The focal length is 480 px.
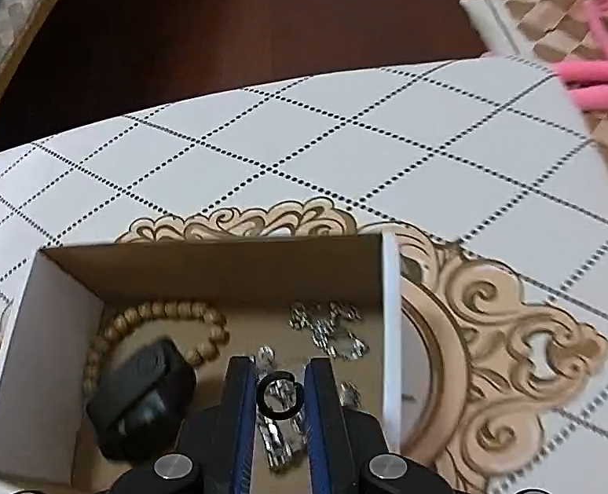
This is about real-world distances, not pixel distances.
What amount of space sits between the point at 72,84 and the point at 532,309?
1345 millimetres

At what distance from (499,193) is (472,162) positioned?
2.7 centimetres

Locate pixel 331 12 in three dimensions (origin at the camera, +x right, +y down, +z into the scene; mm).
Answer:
(76, -606, 1148)

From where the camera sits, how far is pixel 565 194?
26.4cm

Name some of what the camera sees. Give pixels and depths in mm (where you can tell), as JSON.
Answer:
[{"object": "small black case", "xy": [145, 391], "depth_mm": 196}, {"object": "box", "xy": [23, 344], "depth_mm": 210}, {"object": "thin black ring", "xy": [279, 395]}, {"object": "bead bracelet", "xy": [157, 312]}, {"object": "silver chain", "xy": [328, 328]}]

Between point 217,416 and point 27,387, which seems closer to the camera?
point 217,416

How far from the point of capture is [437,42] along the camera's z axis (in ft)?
3.365

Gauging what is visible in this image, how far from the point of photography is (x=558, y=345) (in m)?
0.223

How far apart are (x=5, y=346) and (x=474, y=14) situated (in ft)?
2.602

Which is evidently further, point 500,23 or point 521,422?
point 500,23

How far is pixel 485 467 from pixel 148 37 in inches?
54.10

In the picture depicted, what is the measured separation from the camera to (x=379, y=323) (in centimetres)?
24.5

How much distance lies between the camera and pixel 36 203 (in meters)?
0.347

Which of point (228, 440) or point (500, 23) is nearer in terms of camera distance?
point (228, 440)

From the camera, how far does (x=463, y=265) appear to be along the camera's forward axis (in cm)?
25.6

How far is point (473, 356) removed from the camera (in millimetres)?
231

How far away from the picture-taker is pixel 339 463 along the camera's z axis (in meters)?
0.081

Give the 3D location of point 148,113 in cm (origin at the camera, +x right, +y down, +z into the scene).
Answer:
(-12.6, -10.9, 36.9)
